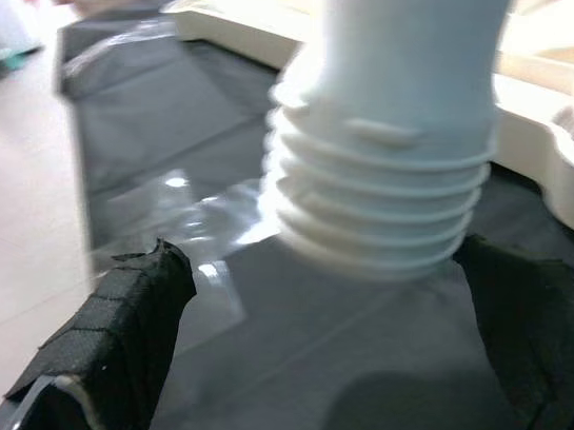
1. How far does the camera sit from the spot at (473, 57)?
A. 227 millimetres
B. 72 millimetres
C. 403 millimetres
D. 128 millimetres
B.
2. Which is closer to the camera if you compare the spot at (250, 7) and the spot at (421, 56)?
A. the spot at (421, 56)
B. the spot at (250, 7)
A.
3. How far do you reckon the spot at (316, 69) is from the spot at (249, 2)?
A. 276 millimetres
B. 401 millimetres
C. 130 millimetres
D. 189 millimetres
B.
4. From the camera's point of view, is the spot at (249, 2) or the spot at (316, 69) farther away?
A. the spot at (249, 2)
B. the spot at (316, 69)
A.
